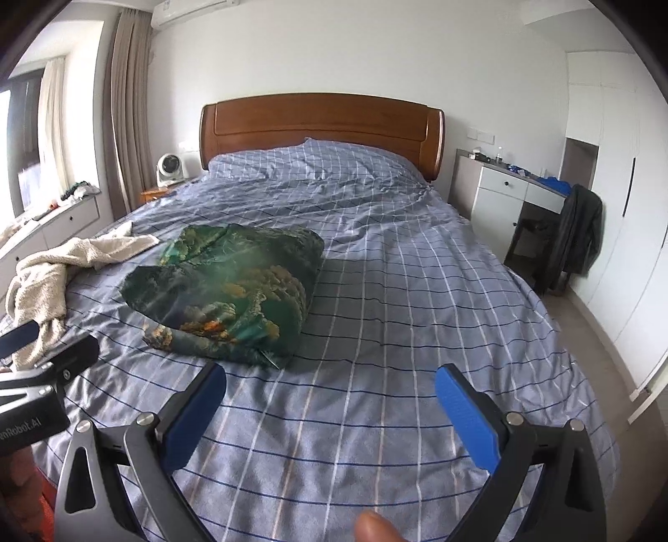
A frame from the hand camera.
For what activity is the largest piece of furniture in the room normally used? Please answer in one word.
Sleeping
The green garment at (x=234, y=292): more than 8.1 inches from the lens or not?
Yes
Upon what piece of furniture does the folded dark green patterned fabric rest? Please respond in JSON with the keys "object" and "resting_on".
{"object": "folded dark green patterned fabric", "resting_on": "bed"}
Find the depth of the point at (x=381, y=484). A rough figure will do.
It's 8 inches away.
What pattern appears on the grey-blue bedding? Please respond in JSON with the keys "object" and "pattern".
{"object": "grey-blue bedding", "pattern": "checked grid of light and dark lines"}
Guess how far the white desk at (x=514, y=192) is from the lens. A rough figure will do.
51 inches.
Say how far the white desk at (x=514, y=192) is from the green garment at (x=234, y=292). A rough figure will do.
Close to 71 inches.
